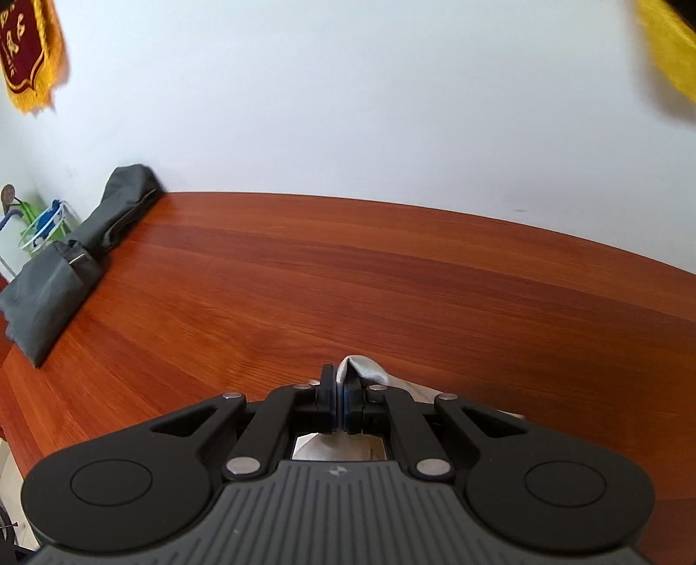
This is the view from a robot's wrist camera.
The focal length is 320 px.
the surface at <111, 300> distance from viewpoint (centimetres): 47.4
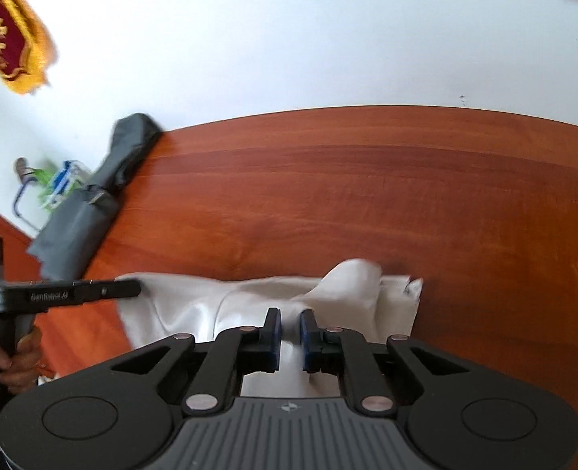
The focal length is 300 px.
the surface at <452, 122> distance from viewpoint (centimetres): 40.6
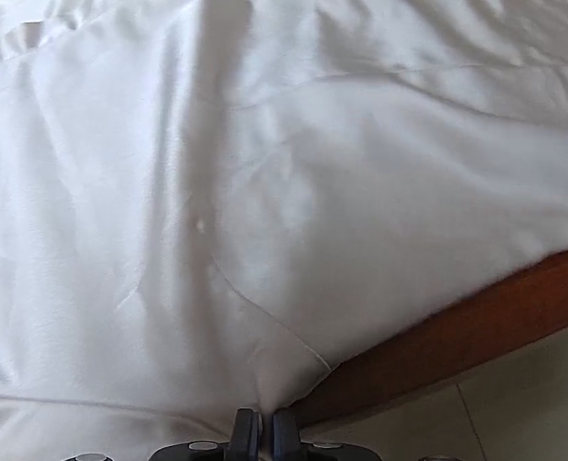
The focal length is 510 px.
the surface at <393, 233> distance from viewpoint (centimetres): 21.2
